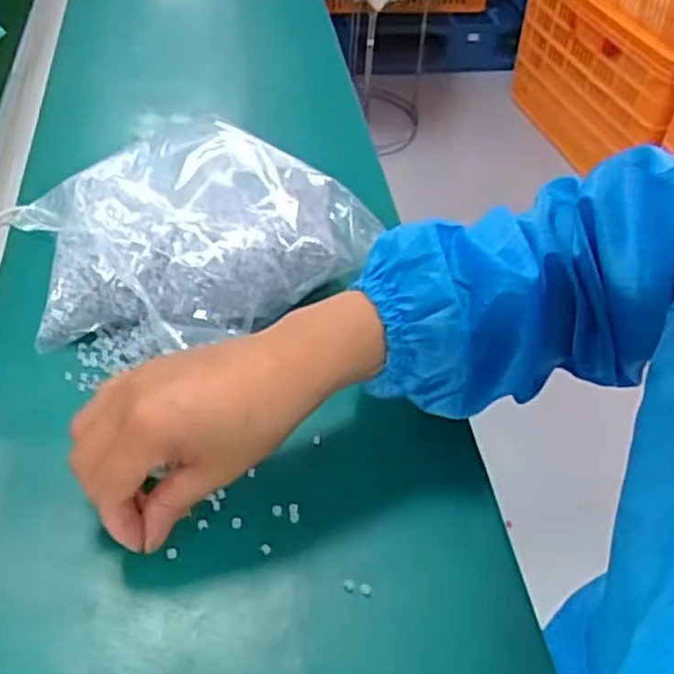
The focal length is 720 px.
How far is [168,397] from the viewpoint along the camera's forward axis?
1.085ft

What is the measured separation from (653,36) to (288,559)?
5.365 feet

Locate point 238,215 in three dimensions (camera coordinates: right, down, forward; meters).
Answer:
(-0.067, -0.083, 0.492)

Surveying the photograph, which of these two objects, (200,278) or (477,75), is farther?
(477,75)

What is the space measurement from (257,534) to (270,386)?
0.291 ft

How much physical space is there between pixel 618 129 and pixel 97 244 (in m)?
1.652

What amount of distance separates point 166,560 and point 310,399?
0.369ft

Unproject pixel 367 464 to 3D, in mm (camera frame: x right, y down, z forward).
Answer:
(18, 73, 416)

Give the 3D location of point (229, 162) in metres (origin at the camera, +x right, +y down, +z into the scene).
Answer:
(-0.077, -0.125, 0.515)

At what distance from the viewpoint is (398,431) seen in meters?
0.428

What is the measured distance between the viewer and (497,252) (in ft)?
1.260

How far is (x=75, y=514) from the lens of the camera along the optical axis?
0.388 m

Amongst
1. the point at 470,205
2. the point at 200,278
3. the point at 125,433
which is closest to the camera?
the point at 125,433

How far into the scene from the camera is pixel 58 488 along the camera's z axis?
15.66 inches

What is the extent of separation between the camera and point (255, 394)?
34.2cm

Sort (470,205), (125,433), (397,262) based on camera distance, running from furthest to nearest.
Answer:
(470,205) > (397,262) > (125,433)

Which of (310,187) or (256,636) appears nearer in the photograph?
(256,636)

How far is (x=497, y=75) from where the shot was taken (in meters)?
2.329

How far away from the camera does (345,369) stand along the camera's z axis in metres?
0.355

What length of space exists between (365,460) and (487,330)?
0.104 meters

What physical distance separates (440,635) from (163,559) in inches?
5.62

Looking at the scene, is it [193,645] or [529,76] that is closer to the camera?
[193,645]

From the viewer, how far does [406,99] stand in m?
2.134
